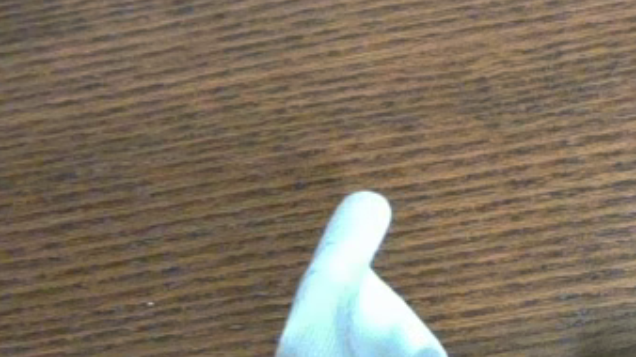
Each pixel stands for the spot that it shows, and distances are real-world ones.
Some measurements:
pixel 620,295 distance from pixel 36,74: 11.4 cm
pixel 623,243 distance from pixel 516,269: 1.8 cm
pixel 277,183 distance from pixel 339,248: 2.1 cm
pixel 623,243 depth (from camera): 9.6 cm
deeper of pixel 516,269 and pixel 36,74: pixel 36,74
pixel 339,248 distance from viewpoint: 9.6 cm
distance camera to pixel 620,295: 9.5 cm
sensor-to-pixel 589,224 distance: 9.7 cm
